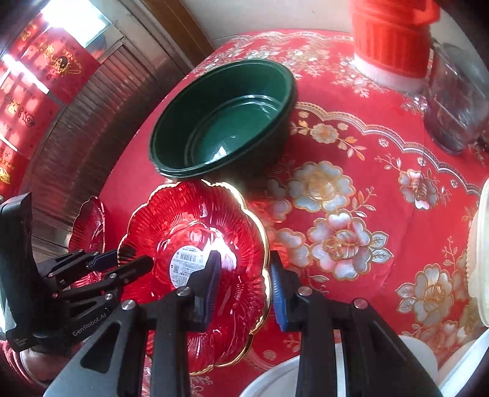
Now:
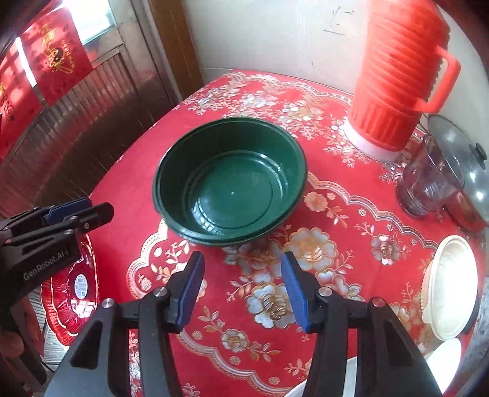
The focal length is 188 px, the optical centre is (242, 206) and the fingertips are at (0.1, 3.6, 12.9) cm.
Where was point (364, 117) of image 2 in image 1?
[367, 42]
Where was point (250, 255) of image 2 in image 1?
[249, 196]
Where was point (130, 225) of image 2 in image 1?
[141, 183]
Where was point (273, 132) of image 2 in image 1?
[264, 69]
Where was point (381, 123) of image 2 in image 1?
[386, 44]
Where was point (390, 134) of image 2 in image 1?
[401, 57]
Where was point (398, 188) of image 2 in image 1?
[426, 119]
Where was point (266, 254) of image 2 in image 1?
[264, 194]
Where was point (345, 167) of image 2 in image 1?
[358, 97]
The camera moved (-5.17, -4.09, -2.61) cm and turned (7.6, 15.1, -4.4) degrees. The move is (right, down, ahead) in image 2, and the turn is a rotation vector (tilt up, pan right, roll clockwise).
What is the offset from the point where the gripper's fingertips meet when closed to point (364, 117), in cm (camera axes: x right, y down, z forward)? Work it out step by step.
Same point in image 1: (367, 42)
Lens distortion: too large to triangulate
Depth ≈ 21.4 cm
Right of the camera ≈ 18.1 cm
Down from the camera ≈ -13.3 cm
Offset = (right, down, depth) − fingertips = (18.1, -13.3, 21.4) − (0.1, 3.6, 12.9) = (18.0, -16.9, 8.5) cm
Between the fingers? no
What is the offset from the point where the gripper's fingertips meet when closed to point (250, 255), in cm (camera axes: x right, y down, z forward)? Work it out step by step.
Same point in image 1: (249, 196)
Lens distortion: small
With the camera's turn undone = (249, 196) rotated by (-7.6, -15.1, 4.4) degrees = (198, 220)
Shift in x = 198 − 250 = -52 px
Pixels from centre = 198 − 242 = -44 px
Depth = (focal length × move right − pixels from centre × move ahead) ÷ shift = (188 × (-5.17) − (-44) × (-2.61)) ÷ (-52) = (-971.96 − 114.84) ÷ (-52) = -1086.8 ÷ (-52) = 20.9 cm
Right of the camera = (x − centre x) × depth ÷ focal length = (250 − 242) × 20.9 ÷ 188 = 0.9 cm
Down from the camera = (y − centre y) × depth ÷ focal length = (255 − 206) × 20.9 ÷ 188 = 5.4 cm
Offset = (right, down, depth) − fingertips = (0.9, 5.4, 20.9) − (0.1, 3.6, 12.9) = (0.8, 1.8, 8.0) cm
Between the fingers? no
